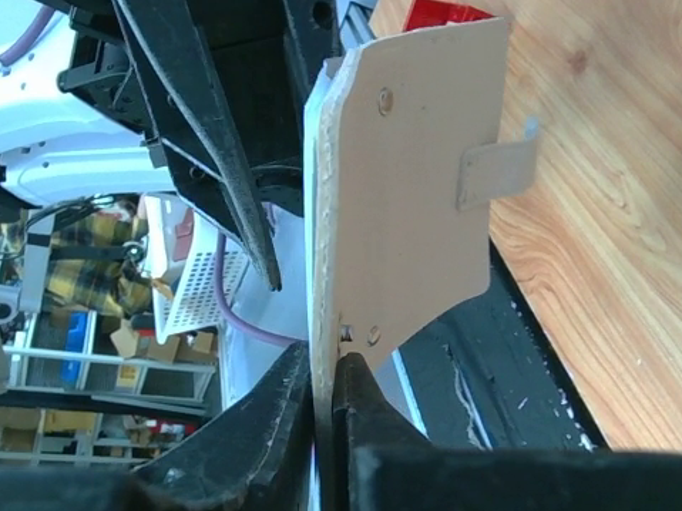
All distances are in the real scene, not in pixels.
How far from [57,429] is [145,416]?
2.307 ft

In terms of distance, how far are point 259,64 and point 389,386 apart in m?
0.329

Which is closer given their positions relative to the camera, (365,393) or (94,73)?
(365,393)

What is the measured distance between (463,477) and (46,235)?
0.884 m

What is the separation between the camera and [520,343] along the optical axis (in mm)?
358

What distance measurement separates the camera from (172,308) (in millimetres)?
919

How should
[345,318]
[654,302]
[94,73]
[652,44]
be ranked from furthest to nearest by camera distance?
[94,73], [652,44], [654,302], [345,318]

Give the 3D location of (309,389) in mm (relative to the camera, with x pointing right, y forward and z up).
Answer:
(-6, 115, -25)

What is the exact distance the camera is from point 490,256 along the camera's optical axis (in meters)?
0.400

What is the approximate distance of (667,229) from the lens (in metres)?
0.280

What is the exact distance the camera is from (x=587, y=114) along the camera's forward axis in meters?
0.343

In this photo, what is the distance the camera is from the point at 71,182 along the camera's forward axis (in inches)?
19.10

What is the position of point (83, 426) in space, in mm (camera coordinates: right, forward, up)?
(-1795, 4215, -1193)

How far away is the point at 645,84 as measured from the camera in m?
0.309

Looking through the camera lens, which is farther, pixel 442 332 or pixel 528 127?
pixel 442 332

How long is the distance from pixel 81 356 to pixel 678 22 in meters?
4.289

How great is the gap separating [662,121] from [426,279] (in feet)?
0.636

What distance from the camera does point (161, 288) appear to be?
97.9 centimetres

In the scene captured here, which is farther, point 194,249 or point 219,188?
point 194,249

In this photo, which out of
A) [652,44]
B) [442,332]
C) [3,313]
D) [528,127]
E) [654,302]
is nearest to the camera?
[654,302]

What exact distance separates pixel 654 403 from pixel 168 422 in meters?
4.110

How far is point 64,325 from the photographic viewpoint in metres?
4.165

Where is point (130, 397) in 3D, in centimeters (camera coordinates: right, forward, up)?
(-143.2, 412.6, -97.1)
